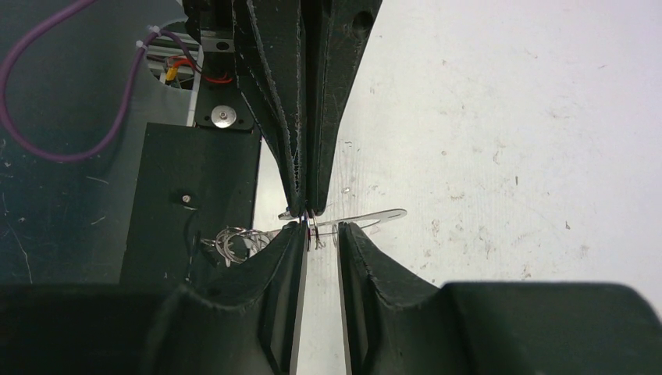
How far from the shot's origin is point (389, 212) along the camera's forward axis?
1.390ft

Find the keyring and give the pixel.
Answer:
(375, 215)

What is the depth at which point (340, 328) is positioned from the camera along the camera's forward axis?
1.265 feet

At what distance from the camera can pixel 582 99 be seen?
1.671ft

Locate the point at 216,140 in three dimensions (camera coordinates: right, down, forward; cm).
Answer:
(-13.4, -5.6, 40.5)

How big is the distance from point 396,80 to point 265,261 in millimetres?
420

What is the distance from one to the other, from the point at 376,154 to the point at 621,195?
36.8 cm

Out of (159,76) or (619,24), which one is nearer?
(159,76)

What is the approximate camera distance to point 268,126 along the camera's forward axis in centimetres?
16.2

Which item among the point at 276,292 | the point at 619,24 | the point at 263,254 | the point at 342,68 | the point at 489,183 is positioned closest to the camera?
the point at 276,292

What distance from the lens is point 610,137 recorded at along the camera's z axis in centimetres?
50.3

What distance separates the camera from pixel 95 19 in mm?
418

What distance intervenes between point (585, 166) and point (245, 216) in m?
0.482

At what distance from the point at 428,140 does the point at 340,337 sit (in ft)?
0.888

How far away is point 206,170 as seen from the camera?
1.296ft

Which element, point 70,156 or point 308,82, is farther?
point 70,156

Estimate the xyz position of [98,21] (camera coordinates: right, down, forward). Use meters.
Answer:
(-0.287, -0.206, 0.417)

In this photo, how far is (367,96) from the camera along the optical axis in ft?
1.488
